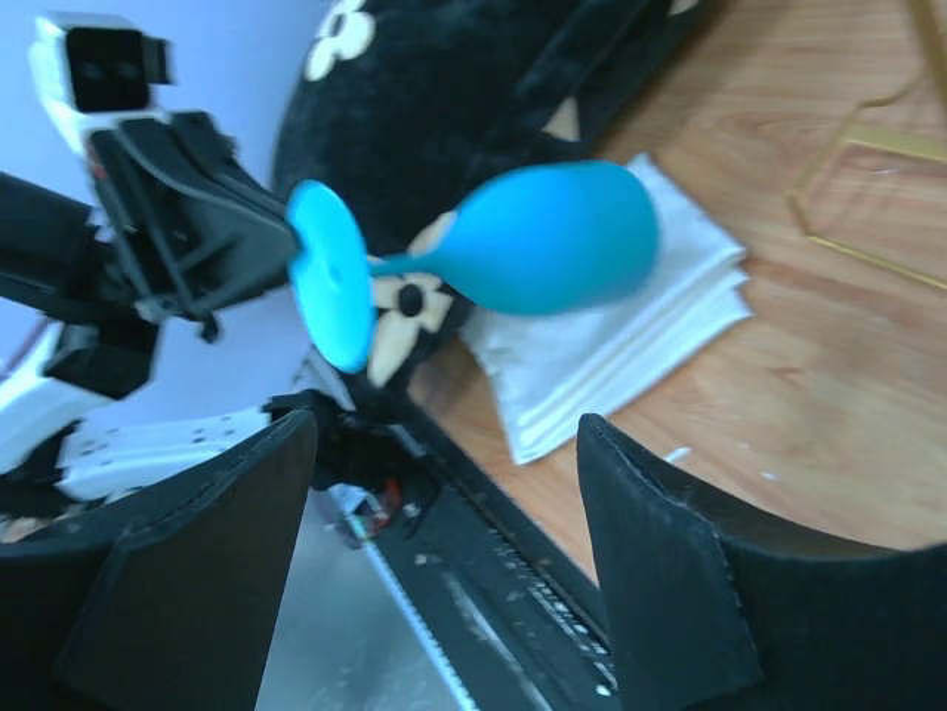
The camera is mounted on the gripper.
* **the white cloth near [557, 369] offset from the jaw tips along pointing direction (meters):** 0.232
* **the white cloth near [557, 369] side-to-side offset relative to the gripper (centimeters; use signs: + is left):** -8.3
